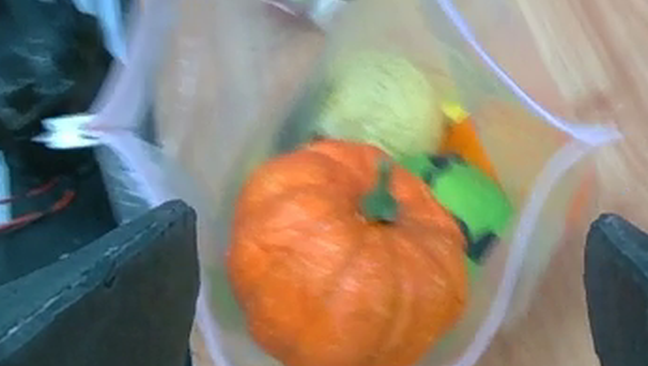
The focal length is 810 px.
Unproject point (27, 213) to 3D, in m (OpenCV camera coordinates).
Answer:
(-0.178, 0.017, 0.518)

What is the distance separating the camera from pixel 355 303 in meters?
0.234

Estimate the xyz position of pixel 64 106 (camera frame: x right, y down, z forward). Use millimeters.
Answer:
(-136, -42, 447)

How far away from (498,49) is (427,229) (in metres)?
0.323

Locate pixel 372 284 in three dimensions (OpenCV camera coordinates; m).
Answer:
(0.015, 0.029, 0.235)

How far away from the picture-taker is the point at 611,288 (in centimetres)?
12.1

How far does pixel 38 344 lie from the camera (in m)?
0.094

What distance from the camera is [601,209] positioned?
48.6 cm

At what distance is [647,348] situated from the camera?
102 millimetres

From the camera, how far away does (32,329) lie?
94mm

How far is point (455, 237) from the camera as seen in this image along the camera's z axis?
260 millimetres

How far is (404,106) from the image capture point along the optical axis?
1.138 ft

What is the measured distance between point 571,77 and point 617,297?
1.438ft

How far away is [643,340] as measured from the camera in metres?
0.104
